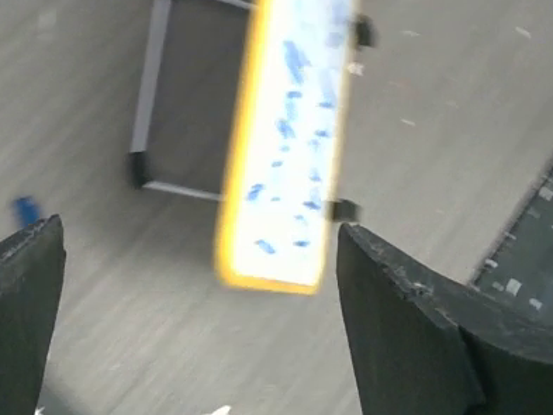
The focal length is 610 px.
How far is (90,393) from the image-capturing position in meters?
0.394

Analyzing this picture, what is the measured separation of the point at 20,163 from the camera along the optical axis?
380 mm

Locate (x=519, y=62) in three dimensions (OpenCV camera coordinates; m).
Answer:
(0.218, -0.132, 0.566)

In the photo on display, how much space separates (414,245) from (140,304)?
22.6 cm

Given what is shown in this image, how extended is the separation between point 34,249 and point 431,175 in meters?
0.436

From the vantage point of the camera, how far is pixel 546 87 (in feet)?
1.894

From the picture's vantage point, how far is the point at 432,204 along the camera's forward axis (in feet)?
1.693

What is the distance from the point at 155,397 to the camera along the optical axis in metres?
0.412

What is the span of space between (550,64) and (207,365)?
41.5 cm

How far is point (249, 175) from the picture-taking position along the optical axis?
0.255m

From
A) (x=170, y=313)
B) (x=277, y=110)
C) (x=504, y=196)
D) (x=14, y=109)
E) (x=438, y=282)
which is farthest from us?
(x=504, y=196)

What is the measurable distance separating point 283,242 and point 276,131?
5.7 centimetres

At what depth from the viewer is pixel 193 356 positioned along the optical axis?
0.424 m

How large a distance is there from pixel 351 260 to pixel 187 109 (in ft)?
1.037

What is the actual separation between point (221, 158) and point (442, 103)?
20.6 cm

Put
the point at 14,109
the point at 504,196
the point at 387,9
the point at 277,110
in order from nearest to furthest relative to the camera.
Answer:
1. the point at 277,110
2. the point at 14,109
3. the point at 387,9
4. the point at 504,196

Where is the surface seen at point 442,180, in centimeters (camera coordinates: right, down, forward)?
(13.6, -2.3, 52.2)

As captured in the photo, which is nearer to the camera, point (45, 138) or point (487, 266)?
point (45, 138)

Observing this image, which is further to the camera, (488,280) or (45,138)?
(488,280)

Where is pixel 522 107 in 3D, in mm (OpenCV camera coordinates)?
(218, -90, 564)

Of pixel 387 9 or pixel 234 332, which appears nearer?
pixel 234 332

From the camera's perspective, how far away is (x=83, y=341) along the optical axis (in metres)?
0.393

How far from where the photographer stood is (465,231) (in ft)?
1.731
